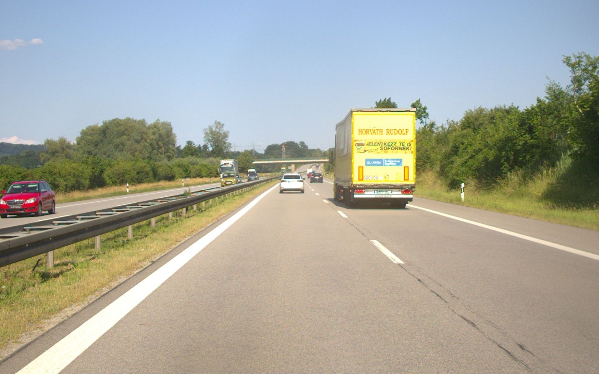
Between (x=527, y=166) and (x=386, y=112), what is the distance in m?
18.6

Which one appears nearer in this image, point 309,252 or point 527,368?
point 527,368

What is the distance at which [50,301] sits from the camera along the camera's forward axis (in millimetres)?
11861

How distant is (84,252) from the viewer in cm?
1841

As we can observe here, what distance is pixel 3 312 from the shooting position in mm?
10952

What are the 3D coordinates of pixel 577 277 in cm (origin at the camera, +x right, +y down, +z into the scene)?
(400, 133, 1526)

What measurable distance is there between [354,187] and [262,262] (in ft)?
99.9

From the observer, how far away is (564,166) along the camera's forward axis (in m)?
53.1

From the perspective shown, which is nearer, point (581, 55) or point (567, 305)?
point (567, 305)

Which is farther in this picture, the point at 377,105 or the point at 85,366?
the point at 377,105

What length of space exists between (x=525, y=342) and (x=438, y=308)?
90.8 inches

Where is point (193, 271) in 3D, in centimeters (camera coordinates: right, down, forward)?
(-154, 130, 1581)

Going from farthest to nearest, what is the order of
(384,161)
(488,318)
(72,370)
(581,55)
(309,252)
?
(581,55), (384,161), (309,252), (488,318), (72,370)

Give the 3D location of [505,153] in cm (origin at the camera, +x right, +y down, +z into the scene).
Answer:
(1200, -173, 6176)

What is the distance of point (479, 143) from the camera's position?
7627 centimetres

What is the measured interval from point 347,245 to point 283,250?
2.02m

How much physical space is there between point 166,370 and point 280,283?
6229mm

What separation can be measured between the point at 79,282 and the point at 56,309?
259cm

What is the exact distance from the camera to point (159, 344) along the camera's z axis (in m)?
9.29

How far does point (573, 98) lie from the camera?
164ft

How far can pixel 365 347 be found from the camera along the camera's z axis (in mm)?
9190

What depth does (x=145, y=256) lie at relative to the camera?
18084 mm

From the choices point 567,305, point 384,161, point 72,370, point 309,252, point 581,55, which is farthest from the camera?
point 581,55
